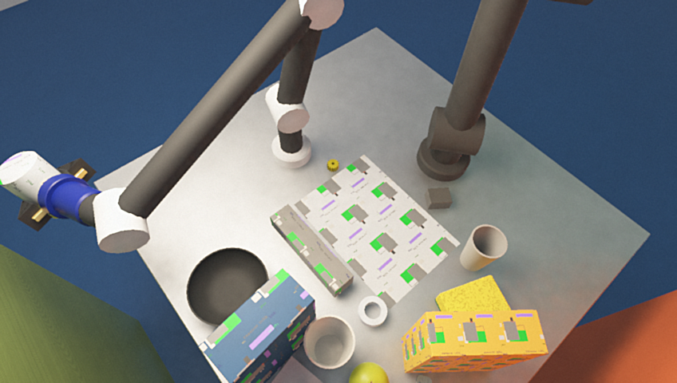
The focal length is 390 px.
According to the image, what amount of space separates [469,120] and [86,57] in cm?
219.9

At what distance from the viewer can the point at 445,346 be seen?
1.733 ft

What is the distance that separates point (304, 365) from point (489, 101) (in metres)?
1.804

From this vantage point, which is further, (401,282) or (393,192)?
(393,192)

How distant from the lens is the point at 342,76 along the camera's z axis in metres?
1.062

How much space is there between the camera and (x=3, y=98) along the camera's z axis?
6.458ft

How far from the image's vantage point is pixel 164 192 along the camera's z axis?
0.593 meters

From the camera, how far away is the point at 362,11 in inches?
95.30

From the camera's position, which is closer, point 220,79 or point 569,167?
point 220,79

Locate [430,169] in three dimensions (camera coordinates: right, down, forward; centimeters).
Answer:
(20.6, -4.9, 88.1)

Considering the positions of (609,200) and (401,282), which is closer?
(401,282)

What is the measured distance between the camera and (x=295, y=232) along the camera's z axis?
781 mm

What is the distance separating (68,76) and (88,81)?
0.120 meters

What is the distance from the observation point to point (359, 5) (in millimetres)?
2452

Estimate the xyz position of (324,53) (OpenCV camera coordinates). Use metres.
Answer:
(-0.079, -0.782, 2.220)

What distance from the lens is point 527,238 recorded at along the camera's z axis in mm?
837

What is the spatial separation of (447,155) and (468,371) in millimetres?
427
